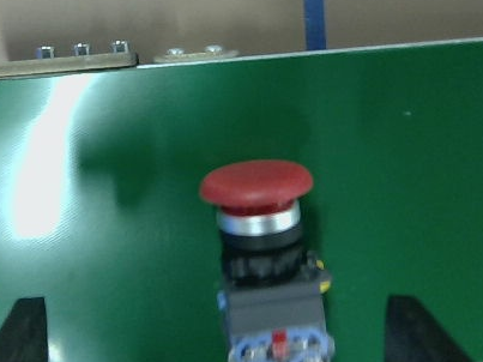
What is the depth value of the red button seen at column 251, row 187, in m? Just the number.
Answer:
0.203
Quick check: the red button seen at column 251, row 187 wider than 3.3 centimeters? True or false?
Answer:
False
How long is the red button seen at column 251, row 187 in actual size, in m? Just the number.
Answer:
0.043
